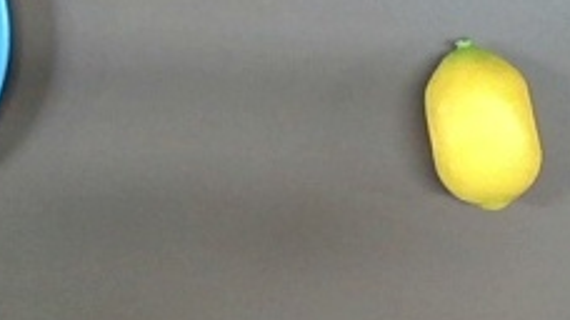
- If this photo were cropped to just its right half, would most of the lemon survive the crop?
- Yes.
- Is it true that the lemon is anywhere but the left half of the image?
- Yes.
